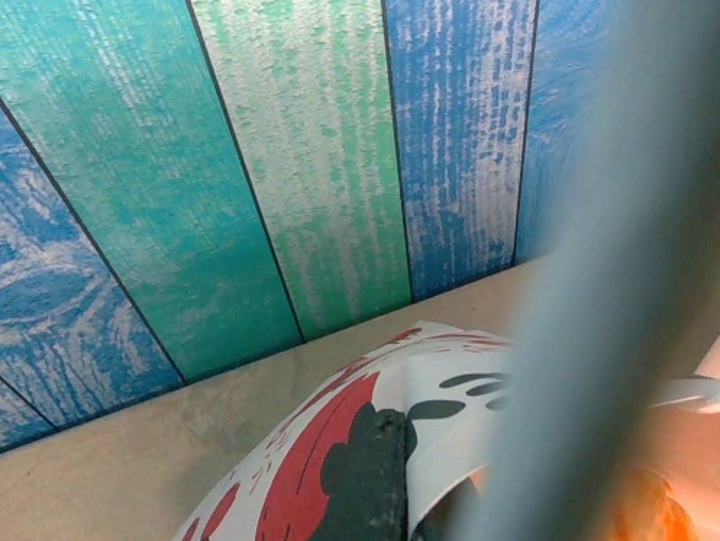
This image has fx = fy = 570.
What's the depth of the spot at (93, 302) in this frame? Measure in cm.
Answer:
About 36.9 cm
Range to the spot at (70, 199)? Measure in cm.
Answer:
About 31.4 cm
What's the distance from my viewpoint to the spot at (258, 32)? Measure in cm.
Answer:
About 28.1 cm
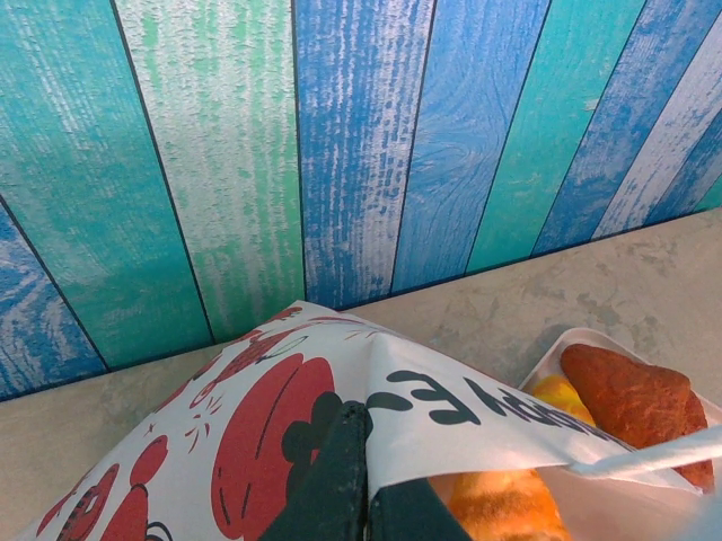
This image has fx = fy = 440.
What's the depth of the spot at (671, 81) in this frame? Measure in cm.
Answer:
About 42.0 cm
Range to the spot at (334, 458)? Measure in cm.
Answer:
About 7.1 cm
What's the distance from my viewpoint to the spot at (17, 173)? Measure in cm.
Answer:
About 26.2 cm
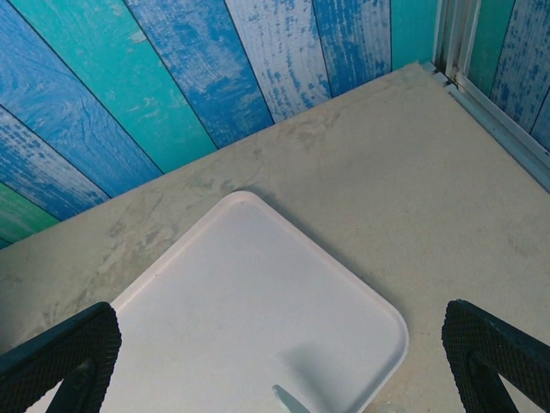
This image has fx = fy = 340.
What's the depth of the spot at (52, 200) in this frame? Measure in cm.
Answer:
About 51.0 cm
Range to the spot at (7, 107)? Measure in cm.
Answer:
About 39.0 cm
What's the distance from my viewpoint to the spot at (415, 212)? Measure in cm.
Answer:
About 35.9 cm
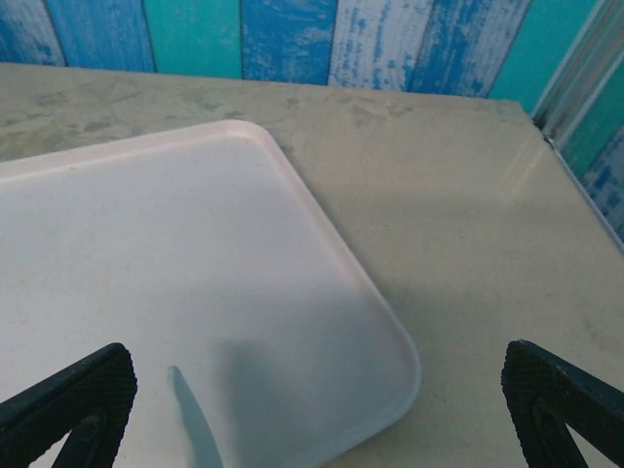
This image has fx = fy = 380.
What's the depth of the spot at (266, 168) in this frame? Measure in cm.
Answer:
About 31.5 cm
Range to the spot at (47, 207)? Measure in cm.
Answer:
About 26.8 cm
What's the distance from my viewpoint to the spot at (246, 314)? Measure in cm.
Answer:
About 22.7 cm
